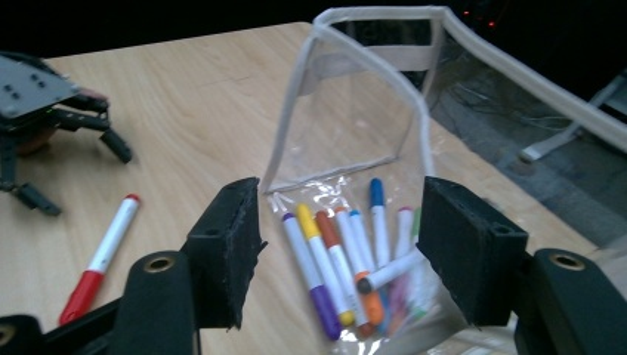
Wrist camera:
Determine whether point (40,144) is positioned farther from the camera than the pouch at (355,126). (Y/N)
N

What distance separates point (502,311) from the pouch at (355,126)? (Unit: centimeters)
43.2

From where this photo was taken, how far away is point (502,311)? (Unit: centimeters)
7.4

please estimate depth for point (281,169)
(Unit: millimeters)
412

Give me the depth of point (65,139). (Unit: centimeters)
39.3

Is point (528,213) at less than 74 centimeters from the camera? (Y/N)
Y

